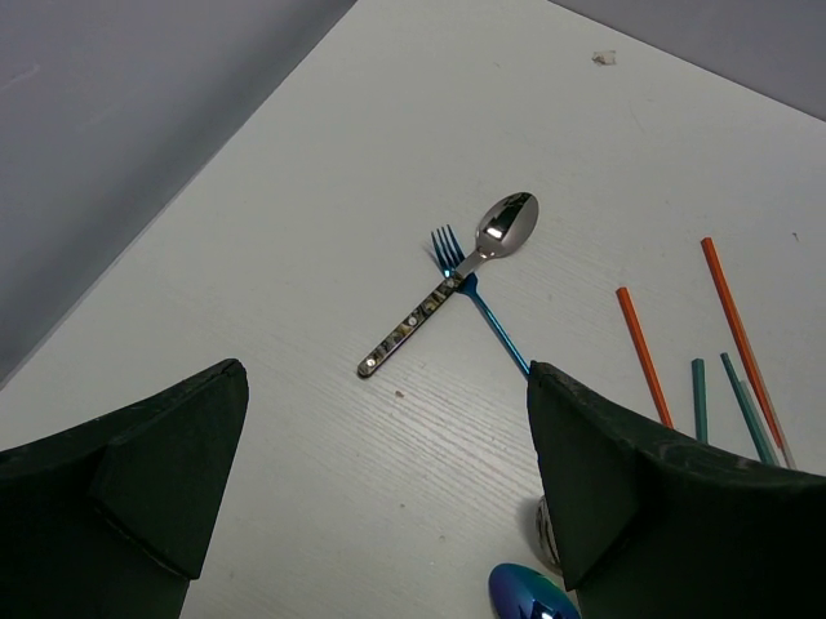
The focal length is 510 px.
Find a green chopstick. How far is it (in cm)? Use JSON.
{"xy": [698, 366], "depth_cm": 41.0}
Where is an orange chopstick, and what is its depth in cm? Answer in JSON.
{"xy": [624, 295], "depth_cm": 43.0}
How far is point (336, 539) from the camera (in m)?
0.34
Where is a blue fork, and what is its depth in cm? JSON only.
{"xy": [448, 250], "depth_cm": 43.1}
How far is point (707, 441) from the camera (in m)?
0.39
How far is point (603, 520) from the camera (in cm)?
9.1
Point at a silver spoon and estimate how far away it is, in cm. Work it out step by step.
Pixel: (506, 226)
Opposite edges: (359, 373), (535, 197)
Span in the image = √((535 - 359)² + (373 - 197)²) = 249 px
Physical span ≈ 21.1 cm
Distance = focal length × physical span / span in the image = 510 × 21.1 / 249 = 43.2 cm
